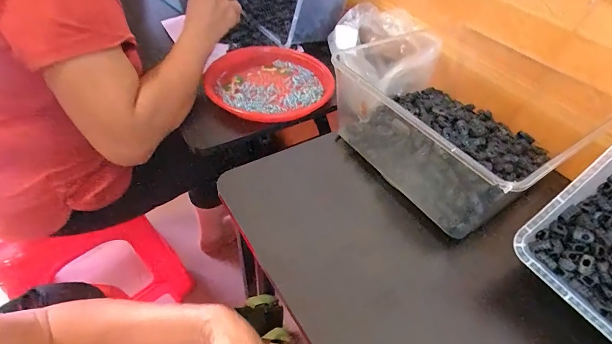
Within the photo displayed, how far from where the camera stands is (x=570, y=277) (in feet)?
1.176

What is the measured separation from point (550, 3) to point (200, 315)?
67.8 centimetres

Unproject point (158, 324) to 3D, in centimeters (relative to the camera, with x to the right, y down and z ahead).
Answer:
(-14.1, 14.6, 32.7)

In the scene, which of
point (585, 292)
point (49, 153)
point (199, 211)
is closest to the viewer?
point (585, 292)

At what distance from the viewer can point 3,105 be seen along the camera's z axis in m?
0.518

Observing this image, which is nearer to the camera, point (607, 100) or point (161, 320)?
point (161, 320)

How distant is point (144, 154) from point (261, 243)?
0.243 meters

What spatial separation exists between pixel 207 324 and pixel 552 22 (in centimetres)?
66.6

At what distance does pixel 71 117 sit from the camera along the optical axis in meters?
0.518

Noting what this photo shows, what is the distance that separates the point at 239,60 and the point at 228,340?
1.964ft

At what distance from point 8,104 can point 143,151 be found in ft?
0.670

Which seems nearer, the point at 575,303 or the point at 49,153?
the point at 575,303

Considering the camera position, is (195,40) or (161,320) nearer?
(161,320)

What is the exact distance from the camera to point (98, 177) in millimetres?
626

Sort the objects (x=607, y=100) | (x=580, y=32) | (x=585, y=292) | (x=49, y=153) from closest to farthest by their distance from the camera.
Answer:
1. (x=585, y=292)
2. (x=607, y=100)
3. (x=580, y=32)
4. (x=49, y=153)

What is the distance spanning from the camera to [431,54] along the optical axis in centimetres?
65.5

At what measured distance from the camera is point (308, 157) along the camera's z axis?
21.97 inches

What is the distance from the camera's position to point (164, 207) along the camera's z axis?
3.979 ft

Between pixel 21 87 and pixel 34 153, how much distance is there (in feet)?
0.389

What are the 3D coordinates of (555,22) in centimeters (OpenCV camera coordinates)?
(40.2, -24.2, 54.7)

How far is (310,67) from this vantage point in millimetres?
730

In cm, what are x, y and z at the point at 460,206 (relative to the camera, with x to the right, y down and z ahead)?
(19.8, 4.5, 43.3)

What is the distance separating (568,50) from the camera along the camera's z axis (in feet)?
1.750
